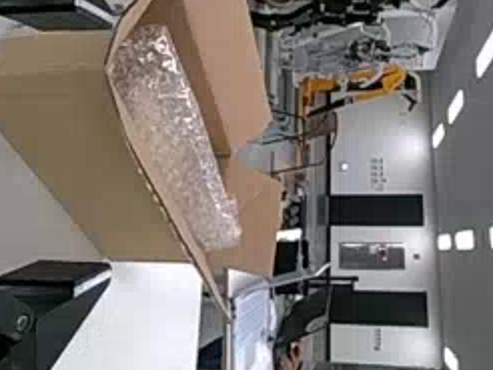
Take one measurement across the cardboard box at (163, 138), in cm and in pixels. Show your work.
Actual size ≈ 25.4 cm
Edge pixels: (36, 172), (268, 111)
Size in pixels = √((268 − 36)² + (172 − 111)²) = 240 px
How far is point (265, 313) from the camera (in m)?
1.503
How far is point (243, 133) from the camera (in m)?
0.501
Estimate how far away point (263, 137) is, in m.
4.493
